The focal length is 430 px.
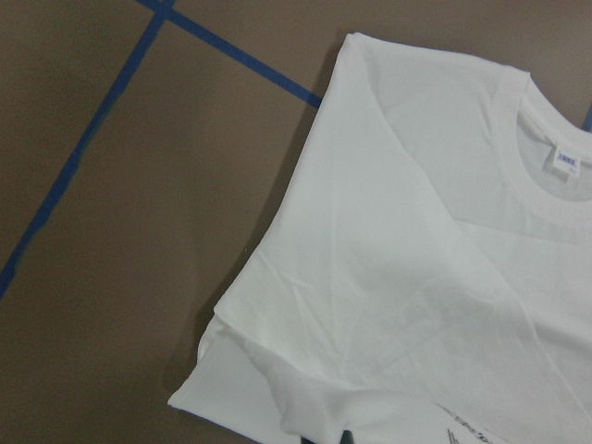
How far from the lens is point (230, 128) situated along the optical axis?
361 mm

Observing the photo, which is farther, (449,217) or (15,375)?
(449,217)

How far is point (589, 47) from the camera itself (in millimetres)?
433

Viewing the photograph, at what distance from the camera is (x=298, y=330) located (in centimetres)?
36.2

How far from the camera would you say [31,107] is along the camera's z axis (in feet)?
1.08

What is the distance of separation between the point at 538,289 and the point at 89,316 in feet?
1.30

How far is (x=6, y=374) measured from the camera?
31.9 centimetres

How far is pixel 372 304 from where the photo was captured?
1.231 feet

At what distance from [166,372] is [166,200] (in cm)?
13.7

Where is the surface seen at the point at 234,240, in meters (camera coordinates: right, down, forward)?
(-0.051, 0.014, 0.357)

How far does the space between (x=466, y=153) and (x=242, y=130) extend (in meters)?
0.21

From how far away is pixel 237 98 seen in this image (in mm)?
363

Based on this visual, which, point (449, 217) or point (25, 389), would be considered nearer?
point (25, 389)

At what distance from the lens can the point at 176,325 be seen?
0.34 meters

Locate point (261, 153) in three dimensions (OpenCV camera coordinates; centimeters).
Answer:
(-3.0, -6.1, 36.5)

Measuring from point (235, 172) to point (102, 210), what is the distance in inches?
4.28

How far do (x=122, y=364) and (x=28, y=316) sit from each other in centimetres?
7.9

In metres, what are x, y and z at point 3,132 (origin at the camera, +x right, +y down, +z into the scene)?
(-0.223, -0.070, 0.326)

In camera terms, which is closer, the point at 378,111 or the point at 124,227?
the point at 124,227

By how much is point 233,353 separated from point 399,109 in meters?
0.26

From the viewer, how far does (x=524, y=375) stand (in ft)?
1.31
